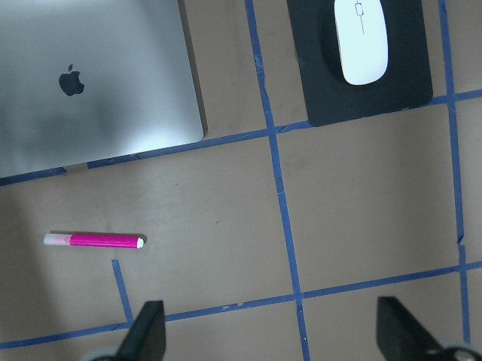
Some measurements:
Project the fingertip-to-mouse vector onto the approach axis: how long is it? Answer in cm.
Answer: 28.0 cm
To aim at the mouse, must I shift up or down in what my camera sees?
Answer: up
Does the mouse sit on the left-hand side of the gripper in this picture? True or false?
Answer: false
